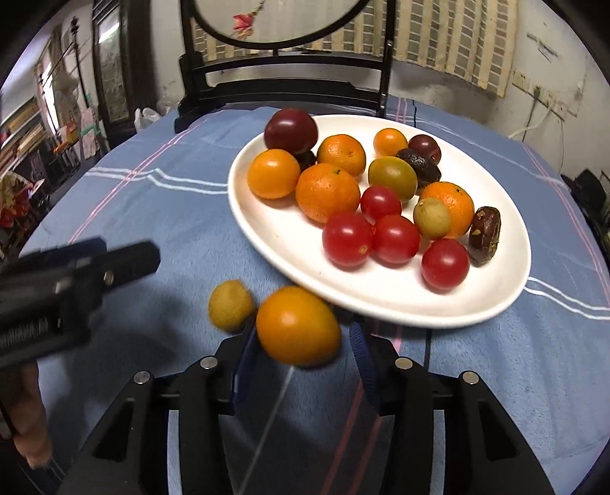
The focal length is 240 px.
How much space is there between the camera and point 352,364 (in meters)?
0.113

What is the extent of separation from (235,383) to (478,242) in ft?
0.539

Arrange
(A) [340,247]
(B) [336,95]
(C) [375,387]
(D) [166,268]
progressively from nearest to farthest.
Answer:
(C) [375,387], (A) [340,247], (D) [166,268], (B) [336,95]

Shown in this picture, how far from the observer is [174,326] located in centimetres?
12.4

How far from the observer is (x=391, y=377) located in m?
0.070

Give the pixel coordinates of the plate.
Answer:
(266, 236)

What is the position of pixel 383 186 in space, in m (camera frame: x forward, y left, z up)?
(0.150, -0.053, 0.050)

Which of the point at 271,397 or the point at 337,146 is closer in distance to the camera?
the point at 271,397

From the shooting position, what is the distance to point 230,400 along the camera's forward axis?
60 millimetres

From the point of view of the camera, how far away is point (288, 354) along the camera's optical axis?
0.320 ft

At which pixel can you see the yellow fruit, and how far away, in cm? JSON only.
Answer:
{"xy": [230, 304], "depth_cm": 11.2}

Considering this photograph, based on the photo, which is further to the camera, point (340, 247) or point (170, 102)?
point (170, 102)

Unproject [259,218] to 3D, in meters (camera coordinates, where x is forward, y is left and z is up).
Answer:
(0.147, 0.030, 0.026)

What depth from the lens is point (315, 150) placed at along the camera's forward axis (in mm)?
223

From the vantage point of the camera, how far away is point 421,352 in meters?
0.114

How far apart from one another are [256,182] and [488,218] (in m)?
0.164

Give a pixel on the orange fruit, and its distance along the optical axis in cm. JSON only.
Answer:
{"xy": [297, 330], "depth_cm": 9.5}

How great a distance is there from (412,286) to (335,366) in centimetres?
6.7

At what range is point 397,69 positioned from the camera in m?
0.662

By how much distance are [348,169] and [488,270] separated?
135mm
